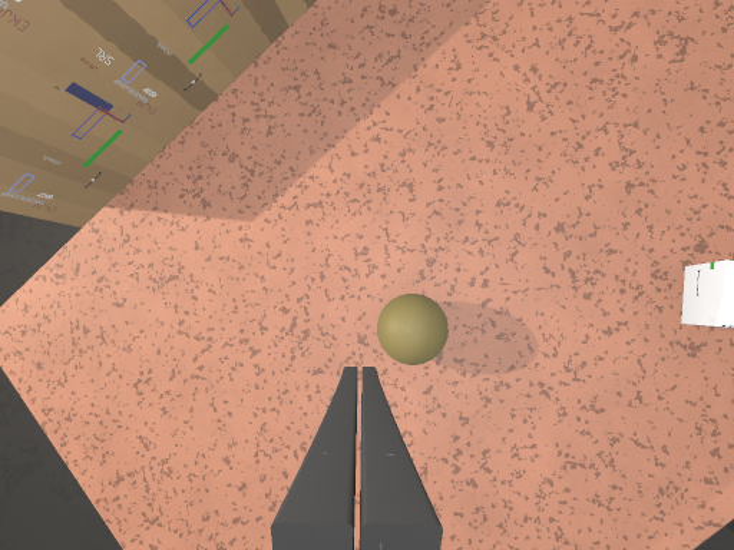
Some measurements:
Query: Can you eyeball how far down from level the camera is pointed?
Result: 79 deg
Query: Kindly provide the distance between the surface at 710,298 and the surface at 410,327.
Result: 210 millimeters
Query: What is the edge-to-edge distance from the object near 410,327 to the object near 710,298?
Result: 179 millimeters
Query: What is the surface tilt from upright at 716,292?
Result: 0 deg
